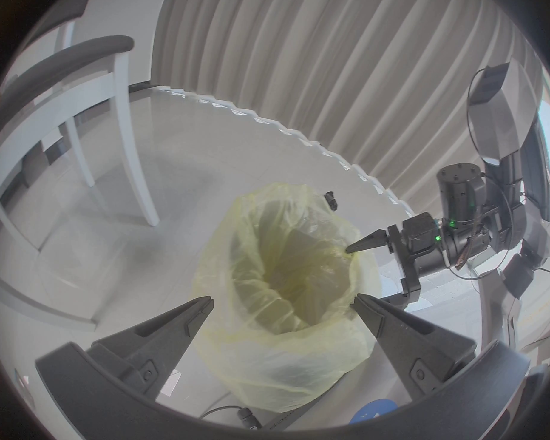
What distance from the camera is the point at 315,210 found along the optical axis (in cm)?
26.4

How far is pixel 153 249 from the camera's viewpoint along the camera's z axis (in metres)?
0.352

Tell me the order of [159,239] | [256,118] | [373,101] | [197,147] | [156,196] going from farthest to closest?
[256,118] → [373,101] → [197,147] → [156,196] → [159,239]

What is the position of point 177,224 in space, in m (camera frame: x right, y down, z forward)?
(-0.294, 0.013, 0.420)

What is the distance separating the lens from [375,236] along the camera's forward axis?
222mm

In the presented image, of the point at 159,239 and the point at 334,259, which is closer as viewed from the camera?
the point at 334,259

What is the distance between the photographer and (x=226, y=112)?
1.046 m

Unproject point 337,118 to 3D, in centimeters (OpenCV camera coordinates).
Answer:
(44.0, -72.2, 93.0)

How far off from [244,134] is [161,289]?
904 mm

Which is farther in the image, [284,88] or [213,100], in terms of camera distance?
[213,100]

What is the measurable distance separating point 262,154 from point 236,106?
0.707 meters

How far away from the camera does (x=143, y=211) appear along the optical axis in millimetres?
342

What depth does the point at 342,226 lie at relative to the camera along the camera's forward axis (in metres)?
0.261

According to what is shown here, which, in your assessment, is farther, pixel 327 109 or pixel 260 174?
pixel 327 109

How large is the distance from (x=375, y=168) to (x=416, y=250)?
1142 mm

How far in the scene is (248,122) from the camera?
3.355 ft

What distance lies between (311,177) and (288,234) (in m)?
0.617

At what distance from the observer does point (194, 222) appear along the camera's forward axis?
44.3 cm

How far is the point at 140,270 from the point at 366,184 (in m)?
1.331

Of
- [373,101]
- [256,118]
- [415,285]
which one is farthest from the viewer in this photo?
[256,118]

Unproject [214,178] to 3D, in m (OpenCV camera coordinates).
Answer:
(-0.240, -0.165, 0.576)

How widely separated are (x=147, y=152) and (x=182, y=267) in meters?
0.573

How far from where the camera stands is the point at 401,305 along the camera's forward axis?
14.0 centimetres
